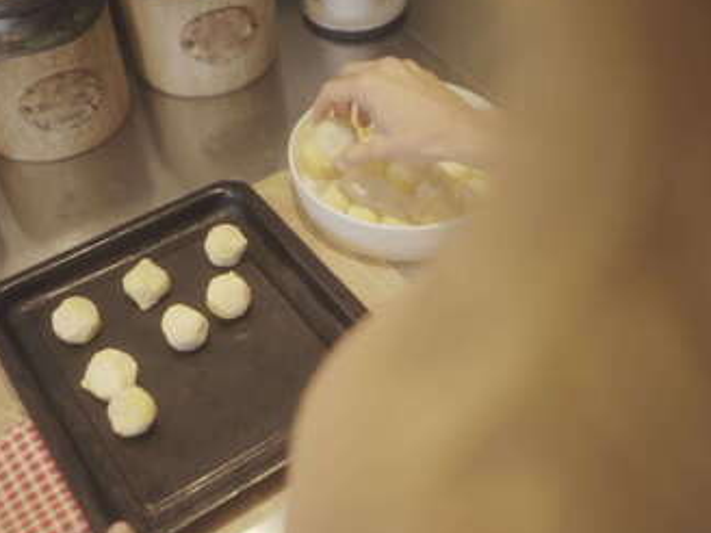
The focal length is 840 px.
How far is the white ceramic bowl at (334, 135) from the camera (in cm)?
72.7
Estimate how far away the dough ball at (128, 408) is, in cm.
63.5
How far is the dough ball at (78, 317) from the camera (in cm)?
69.1
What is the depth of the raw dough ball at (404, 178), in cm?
73.9
